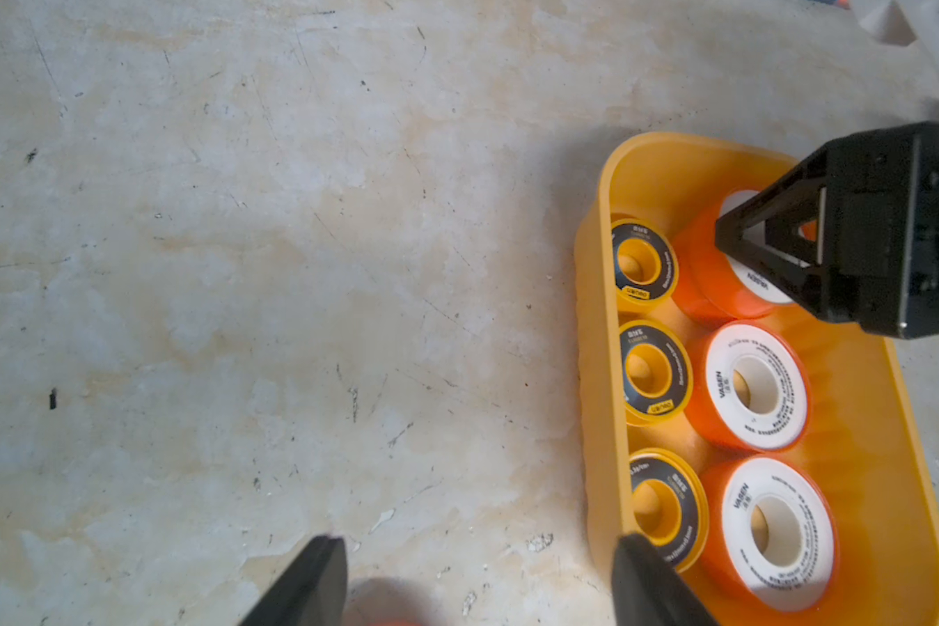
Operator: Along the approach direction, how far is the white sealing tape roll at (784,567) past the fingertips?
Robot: ~9 centimetres
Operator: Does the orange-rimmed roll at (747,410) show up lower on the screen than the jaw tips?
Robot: no
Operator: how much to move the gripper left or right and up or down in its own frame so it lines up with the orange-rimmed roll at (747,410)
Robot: 14 centimetres right; 8 centimetres down
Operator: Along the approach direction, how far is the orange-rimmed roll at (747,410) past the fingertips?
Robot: ~14 centimetres
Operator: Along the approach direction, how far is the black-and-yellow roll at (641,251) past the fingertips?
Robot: ~21 centimetres
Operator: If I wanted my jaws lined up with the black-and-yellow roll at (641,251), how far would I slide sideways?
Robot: 10 centimetres right
